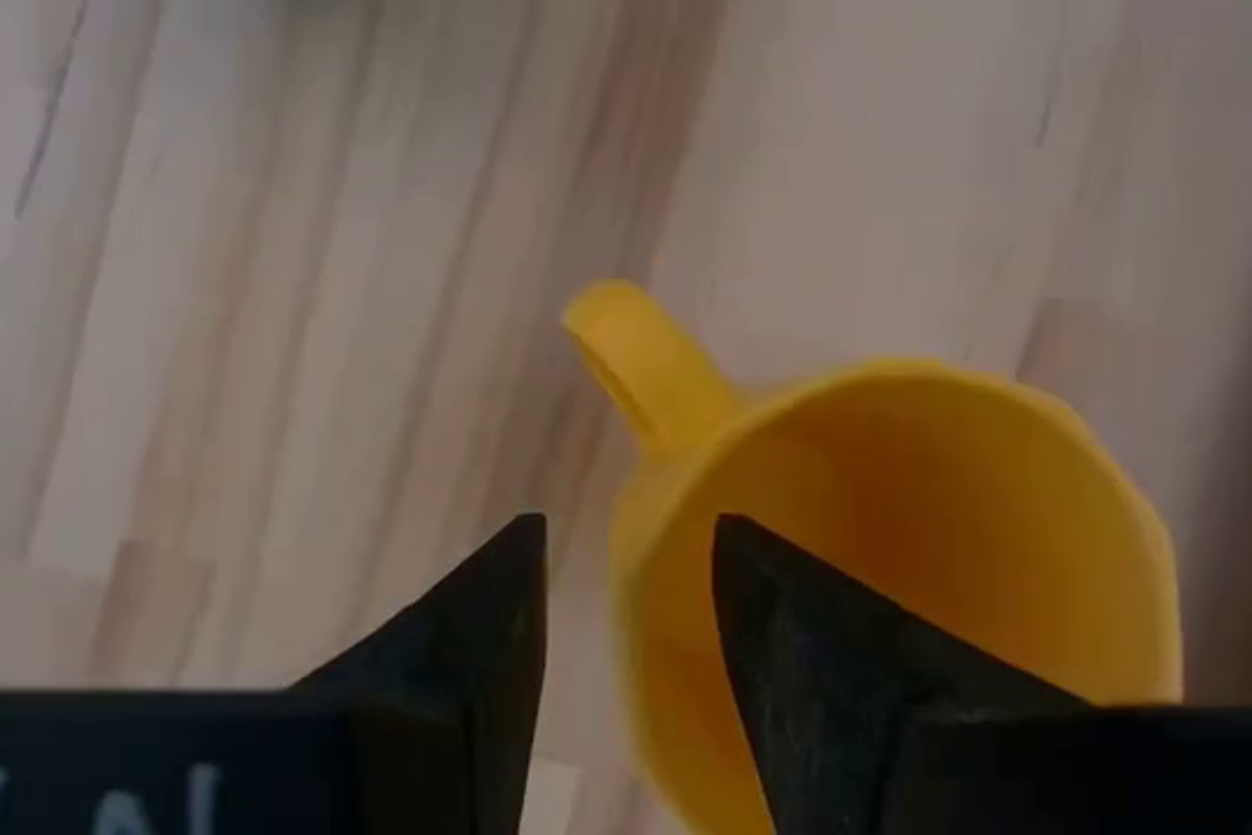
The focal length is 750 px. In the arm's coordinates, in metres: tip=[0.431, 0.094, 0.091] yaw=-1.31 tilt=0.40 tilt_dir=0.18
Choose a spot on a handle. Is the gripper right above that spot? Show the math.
Handle: at (675, 397)
Where the gripper would land: (602, 514)
Error right in the image ~ 0.008 m
Error up in the image ~ 0.025 m
Image right, in the arm's axes = (cos(yaw), sin(yaw)) = (cos(-1.31), sin(-1.31)) = (0.258, -0.966)
Image up, in the arm's axes = (-sin(yaw), cos(yaw)) = (0.966, 0.258)
Move = error right * image right + error up * image up = 0.008 * (0.258, -0.966) + 0.025 * (0.966, 0.258) = (0.026, -0.001) m
Goal = tip + move = (0.431, 0.094) + (0.026, -0.001) = (0.457, 0.093) m
Distance to move = sqrt(0.026**2 + (-0.001)**2) = 0.026 m
Lined up (within 0.02 m)? 0.026 >= 0.02, so no
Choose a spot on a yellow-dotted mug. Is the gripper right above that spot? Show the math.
Yellow-dotted mug: at (912, 465)
Where the gripper would land: (602, 514)
Error right in the image ~ 0.064 m
Error up in the image ~ 0.014 m
Image right, in the arm's axes = (cos(yaw), sin(yaw)) = (cos(-1.31), sin(-1.31)) = (0.258, -0.966)
Image up, in the arm's axes = (-sin(yaw), cos(yaw)) = (0.966, 0.258)
Move = error right * image right + error up * image up = 0.064 * (0.258, -0.966) + 0.014 * (0.966, 0.258) = (0.030, -0.058) m
Goal = tip + move = (0.431, 0.094) + (0.030, -0.058) = (0.461, 0.036) m
Distance to move = sqrt(0.030**2 + (-0.058)**2) = 0.065 m
Lined up (within 0.02 m)? 0.065 >= 0.02, so no
